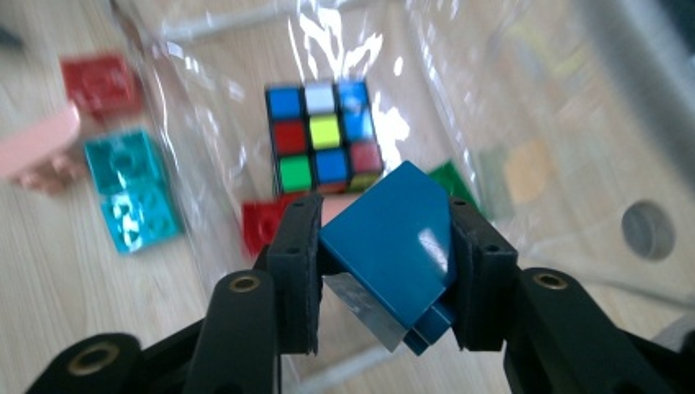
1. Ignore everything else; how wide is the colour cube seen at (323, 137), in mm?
About 53mm.
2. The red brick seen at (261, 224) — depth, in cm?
20.6cm or so.
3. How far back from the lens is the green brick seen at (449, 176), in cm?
The camera is 23.3cm from the green brick seen at (449, 176).
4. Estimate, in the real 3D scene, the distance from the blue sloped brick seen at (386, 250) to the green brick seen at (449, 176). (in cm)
My estimate is 16.1cm.
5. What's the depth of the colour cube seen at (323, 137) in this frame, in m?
About 0.183m.
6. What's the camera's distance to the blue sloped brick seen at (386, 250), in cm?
About 8.5cm from the camera.
